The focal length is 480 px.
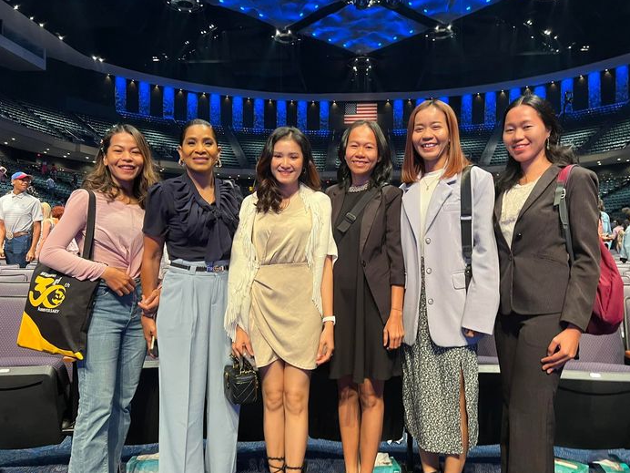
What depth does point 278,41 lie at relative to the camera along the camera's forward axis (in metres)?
22.4

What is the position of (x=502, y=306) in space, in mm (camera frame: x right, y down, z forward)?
(732, 273, 1860)

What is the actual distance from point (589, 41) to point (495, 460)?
79.1ft

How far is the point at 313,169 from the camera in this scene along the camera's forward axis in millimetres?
2220

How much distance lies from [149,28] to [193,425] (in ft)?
68.1

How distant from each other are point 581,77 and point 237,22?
18341 millimetres

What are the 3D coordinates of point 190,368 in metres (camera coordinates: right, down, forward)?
(-0.54, 0.57, 2.07)

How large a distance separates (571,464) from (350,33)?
2208 cm

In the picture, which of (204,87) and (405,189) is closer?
(405,189)

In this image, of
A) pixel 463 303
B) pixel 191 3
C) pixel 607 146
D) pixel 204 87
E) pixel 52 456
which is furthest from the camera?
pixel 204 87

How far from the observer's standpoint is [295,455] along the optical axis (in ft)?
6.91

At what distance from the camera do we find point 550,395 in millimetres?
1783

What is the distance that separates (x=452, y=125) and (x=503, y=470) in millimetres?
1444

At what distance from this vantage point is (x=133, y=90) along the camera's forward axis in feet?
91.1

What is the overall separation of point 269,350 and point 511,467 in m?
1.07

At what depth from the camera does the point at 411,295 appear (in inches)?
80.5

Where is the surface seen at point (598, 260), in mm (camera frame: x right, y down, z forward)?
(1015, 85, 1709)

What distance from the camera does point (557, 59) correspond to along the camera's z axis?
935 inches

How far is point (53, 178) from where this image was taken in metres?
22.8

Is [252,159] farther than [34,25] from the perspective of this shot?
Yes

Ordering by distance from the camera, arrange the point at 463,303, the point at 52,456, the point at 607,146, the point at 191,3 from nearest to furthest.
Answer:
the point at 463,303, the point at 52,456, the point at 191,3, the point at 607,146

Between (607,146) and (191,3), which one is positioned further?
(607,146)

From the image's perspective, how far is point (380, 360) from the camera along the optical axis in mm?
2072
